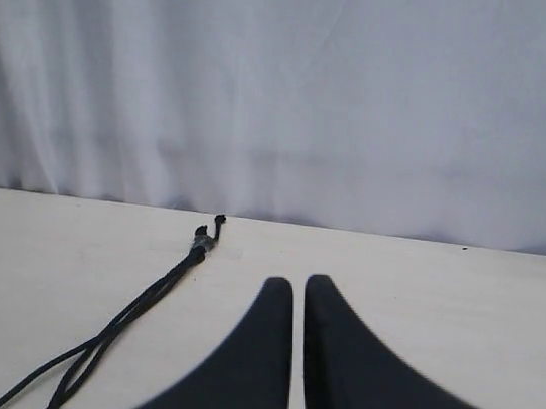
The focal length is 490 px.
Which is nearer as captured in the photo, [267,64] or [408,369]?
[408,369]

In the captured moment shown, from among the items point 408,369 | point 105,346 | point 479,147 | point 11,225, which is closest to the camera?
point 408,369

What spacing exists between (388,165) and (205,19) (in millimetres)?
333

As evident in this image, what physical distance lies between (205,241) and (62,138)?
1.049ft

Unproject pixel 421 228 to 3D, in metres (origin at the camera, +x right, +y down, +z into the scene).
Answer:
(0.230, 0.037, 0.766)

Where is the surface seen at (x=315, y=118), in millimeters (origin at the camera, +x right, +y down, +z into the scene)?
(62, -125, 718)

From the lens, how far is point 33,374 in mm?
497

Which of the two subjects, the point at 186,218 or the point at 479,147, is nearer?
the point at 479,147

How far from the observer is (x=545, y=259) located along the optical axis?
728 mm

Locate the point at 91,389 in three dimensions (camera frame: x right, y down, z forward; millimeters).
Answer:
(-174, 179, 488)

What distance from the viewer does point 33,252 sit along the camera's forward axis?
0.711 m

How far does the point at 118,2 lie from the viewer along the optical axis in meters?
0.695

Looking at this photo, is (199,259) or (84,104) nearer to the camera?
(199,259)

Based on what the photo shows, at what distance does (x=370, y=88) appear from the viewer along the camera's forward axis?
67.8cm

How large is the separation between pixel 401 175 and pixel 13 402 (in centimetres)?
55.3

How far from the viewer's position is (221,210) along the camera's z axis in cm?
83.2

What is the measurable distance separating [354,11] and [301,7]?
70 millimetres

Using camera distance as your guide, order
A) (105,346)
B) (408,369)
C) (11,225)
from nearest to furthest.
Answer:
(408,369) < (105,346) < (11,225)

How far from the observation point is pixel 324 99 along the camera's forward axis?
0.700 metres

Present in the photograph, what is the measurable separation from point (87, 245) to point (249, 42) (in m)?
0.373

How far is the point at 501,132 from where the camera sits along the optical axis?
0.670 meters

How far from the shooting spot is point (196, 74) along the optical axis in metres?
0.723

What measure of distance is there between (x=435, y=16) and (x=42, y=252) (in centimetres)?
61.6
